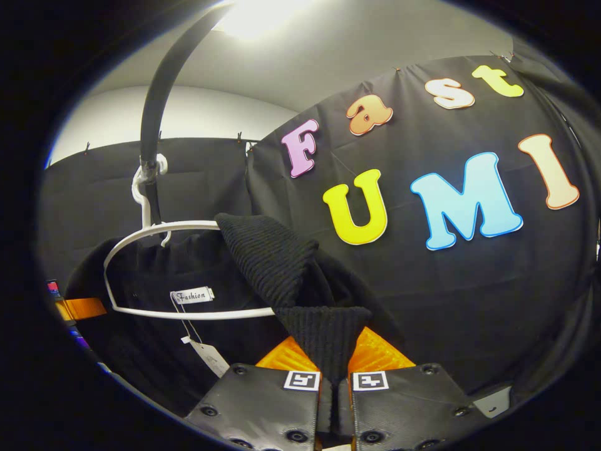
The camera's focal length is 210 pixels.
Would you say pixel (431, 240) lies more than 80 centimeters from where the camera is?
nope

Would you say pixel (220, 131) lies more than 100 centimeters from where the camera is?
yep

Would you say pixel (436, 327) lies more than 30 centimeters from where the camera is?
yep

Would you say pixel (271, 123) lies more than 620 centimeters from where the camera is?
nope

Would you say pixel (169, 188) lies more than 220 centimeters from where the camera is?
nope

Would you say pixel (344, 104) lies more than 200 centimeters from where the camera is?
nope

